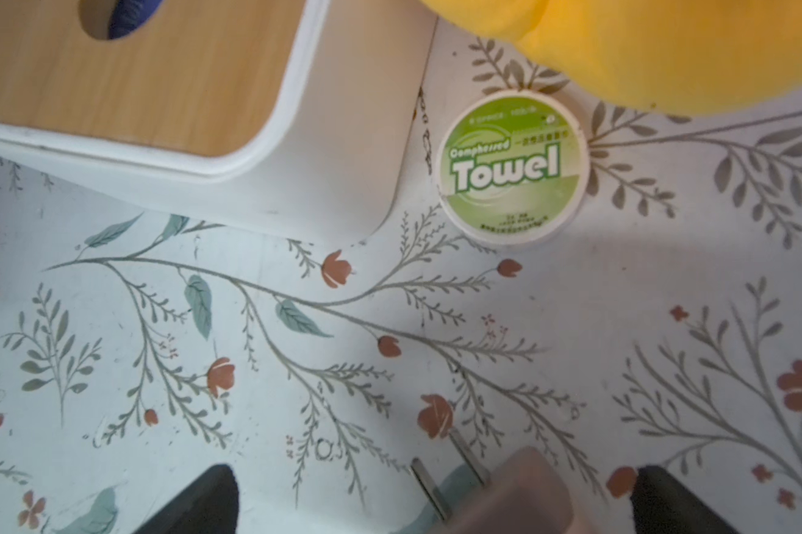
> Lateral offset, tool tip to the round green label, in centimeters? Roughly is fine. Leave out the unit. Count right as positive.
2
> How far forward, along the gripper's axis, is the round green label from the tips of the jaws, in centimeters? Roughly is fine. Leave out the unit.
6
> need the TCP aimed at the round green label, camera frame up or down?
up
